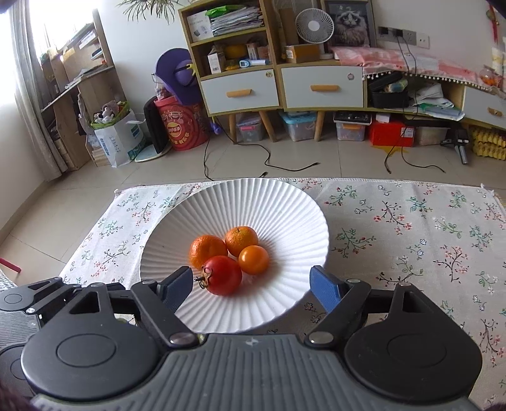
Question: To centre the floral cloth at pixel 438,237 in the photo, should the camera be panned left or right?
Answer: right

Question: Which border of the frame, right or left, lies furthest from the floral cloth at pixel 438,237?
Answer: left

